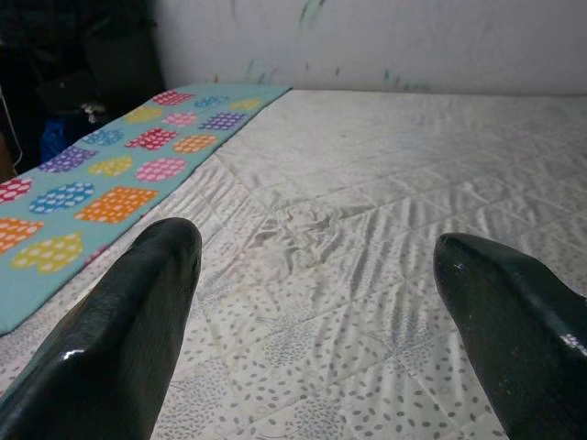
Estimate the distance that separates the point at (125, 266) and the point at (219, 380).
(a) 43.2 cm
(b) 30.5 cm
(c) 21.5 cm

a

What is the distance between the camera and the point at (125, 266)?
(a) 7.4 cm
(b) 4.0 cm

a

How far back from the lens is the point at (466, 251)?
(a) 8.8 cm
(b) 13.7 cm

a

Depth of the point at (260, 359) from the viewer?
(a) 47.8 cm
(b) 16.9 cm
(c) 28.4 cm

a

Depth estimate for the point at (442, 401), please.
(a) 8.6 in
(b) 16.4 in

b

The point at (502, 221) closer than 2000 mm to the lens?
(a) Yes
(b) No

a

